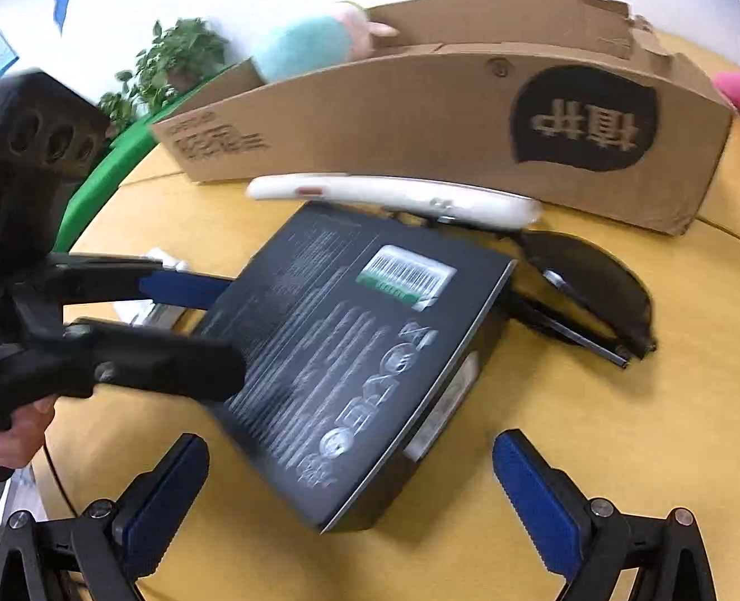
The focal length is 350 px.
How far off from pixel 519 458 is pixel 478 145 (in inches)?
5.39

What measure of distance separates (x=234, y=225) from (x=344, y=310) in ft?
0.55

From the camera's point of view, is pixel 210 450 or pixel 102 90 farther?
pixel 102 90

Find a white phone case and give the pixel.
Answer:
[393, 197]

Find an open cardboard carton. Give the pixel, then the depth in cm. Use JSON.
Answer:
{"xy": [460, 118], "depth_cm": 14.1}

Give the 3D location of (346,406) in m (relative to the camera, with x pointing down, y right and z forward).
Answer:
(0.033, -0.007, 0.103)

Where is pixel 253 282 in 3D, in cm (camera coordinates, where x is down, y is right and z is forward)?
(-0.9, -5.4, 15.3)

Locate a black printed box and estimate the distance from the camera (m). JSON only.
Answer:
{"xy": [349, 348], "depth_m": 0.115}

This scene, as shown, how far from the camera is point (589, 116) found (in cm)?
10.2

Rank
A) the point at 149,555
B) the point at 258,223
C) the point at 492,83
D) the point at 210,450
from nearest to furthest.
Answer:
the point at 149,555 < the point at 492,83 < the point at 210,450 < the point at 258,223

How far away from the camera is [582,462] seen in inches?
3.69

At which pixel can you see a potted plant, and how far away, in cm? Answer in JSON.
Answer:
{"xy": [168, 68], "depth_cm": 88.1}

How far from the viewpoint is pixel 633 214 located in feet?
0.41

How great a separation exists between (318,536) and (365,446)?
5.2 centimetres

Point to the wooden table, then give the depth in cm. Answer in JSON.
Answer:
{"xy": [629, 449], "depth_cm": 8.9}

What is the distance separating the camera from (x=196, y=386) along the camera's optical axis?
0.10m

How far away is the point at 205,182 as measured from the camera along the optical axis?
32.9 centimetres

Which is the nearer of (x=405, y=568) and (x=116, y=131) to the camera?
(x=405, y=568)

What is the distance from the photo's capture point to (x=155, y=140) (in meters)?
0.92

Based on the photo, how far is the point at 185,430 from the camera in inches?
6.06

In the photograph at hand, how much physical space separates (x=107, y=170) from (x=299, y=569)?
1.28 m

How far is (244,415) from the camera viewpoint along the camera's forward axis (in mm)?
113
